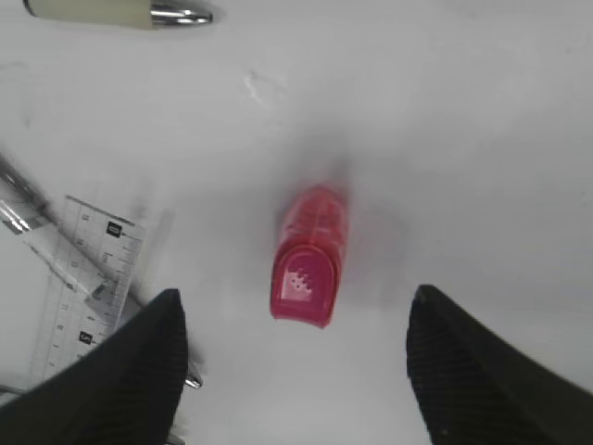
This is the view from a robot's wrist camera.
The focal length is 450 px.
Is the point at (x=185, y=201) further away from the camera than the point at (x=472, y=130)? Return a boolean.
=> true
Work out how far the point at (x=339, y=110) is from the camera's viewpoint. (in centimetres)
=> 14.1 centimetres
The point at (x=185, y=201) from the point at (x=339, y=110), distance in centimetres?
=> 6.3 centimetres
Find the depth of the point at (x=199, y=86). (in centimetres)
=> 14.5 centimetres
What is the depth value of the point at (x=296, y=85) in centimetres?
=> 14.1 centimetres
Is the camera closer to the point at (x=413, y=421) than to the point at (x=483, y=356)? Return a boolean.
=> false
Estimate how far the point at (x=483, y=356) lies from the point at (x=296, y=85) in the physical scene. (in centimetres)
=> 9.3 centimetres
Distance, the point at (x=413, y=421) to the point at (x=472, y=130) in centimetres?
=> 11.7 centimetres
